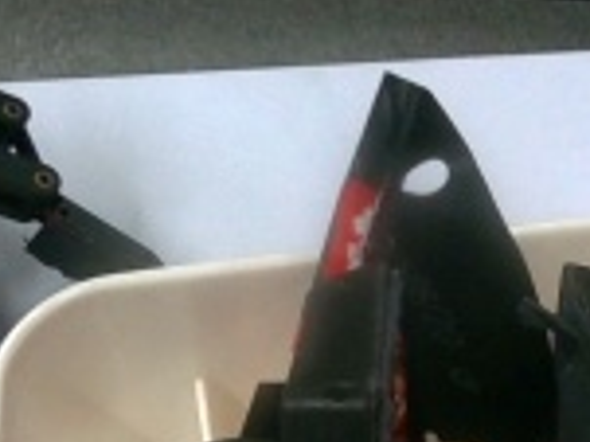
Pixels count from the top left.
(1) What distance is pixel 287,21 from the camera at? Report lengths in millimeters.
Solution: 1271
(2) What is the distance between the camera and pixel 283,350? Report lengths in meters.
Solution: 0.207
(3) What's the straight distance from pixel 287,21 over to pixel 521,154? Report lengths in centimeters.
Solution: 96.9
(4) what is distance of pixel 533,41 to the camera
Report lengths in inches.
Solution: 50.2
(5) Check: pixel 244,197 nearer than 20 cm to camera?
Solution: Nope
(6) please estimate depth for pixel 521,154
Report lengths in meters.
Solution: 0.343
